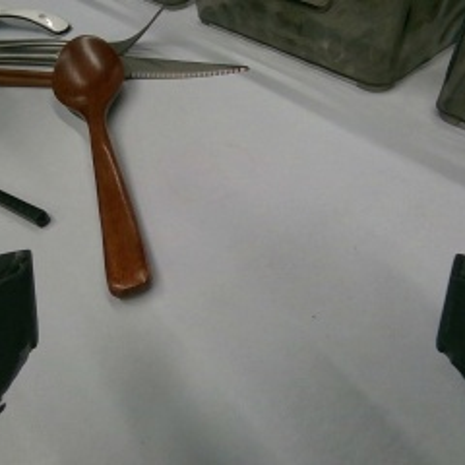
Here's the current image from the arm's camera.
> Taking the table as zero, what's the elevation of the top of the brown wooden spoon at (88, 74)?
25 mm
